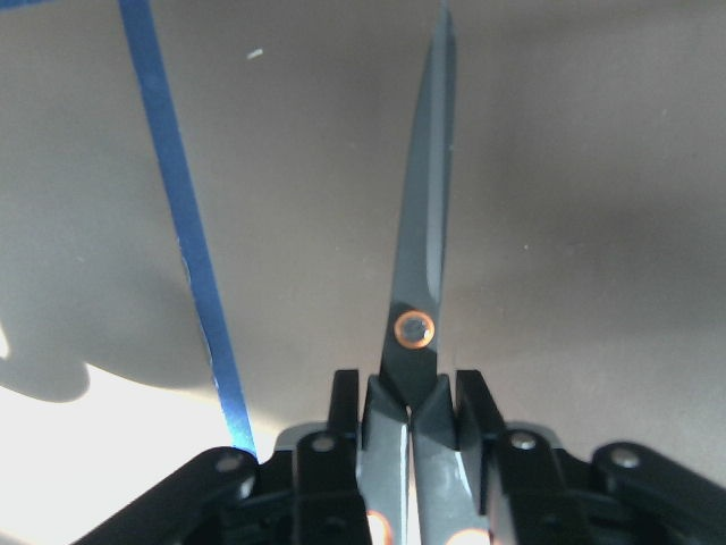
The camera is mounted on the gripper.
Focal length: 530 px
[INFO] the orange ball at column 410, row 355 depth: no orange ball in view
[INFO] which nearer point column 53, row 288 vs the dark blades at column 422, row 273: the dark blades at column 422, row 273
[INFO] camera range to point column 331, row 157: 17.3 centimeters
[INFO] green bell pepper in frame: no
